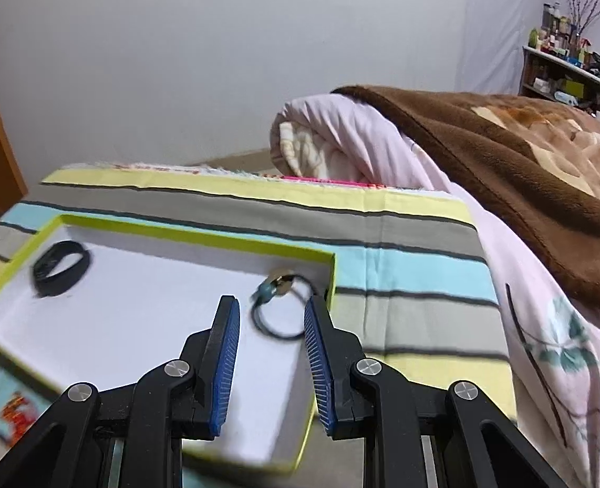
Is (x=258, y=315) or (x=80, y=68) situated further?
(x=80, y=68)

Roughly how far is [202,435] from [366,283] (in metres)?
0.200

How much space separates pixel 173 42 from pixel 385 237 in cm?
109.4

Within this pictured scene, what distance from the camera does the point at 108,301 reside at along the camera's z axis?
8.89 inches

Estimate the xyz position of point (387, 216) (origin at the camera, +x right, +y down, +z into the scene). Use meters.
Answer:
(0.087, -0.026, 0.312)

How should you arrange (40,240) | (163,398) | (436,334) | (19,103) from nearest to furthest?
(163,398) < (436,334) < (40,240) < (19,103)

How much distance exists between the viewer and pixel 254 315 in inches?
8.92

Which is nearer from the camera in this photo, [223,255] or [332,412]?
[332,412]

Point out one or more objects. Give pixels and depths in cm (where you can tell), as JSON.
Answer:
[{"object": "small charm", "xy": [277, 288], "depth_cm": 23.9}, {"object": "brown blanket", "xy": [534, 167], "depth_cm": 42.3}, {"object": "pink quilt", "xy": [550, 319]}, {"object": "black band bracelet", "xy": [56, 288]}]

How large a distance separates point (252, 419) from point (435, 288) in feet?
0.550

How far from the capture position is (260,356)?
0.202 metres

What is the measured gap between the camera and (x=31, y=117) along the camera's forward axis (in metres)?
0.863

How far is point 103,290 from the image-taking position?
233mm

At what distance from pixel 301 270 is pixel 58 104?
1243 mm

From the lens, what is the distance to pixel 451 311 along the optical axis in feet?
0.742

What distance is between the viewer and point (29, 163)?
38.23 inches

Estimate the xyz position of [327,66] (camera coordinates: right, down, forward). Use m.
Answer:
(0.129, -0.733, 1.199)

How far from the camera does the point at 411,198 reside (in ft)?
1.097
